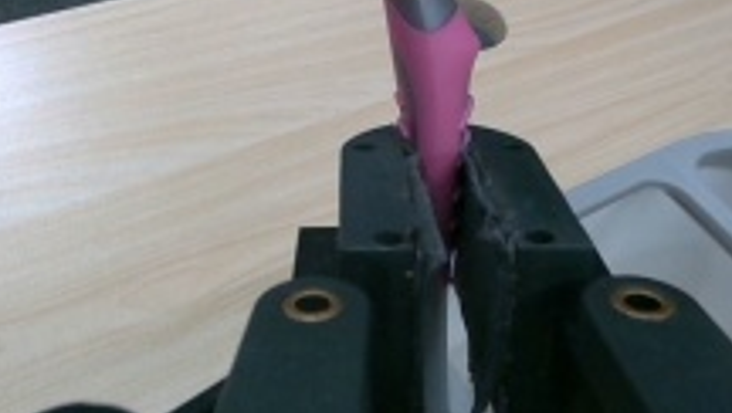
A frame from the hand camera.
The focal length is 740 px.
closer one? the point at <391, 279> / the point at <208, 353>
point at <391, 279>
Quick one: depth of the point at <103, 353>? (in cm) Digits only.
24.4
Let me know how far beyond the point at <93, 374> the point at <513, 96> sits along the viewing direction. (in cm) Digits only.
11.1
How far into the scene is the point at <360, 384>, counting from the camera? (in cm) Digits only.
6.2
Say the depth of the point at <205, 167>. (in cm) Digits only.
29.8
